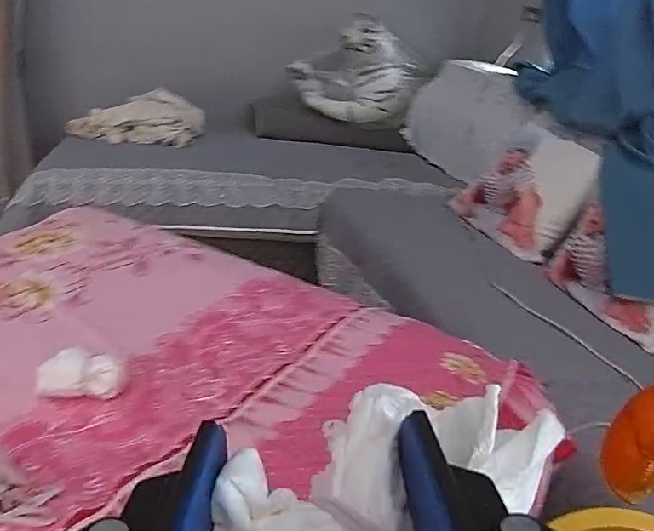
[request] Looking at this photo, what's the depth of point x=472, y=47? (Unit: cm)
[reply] 254.1 cm
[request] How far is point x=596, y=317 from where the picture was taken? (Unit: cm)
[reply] 103.1 cm
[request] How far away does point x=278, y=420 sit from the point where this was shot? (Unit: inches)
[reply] 16.1 in
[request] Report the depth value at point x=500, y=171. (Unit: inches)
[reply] 57.8 in
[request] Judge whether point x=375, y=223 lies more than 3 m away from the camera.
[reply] no
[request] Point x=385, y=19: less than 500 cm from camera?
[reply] yes
